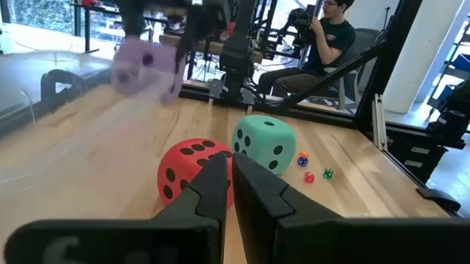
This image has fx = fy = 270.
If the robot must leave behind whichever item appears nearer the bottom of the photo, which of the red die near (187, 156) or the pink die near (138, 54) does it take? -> The pink die.
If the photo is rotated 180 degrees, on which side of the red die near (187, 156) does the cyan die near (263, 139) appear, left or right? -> Left.
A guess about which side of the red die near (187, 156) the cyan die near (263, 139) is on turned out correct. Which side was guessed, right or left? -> Right.
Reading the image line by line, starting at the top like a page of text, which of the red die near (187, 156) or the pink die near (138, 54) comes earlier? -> The pink die.
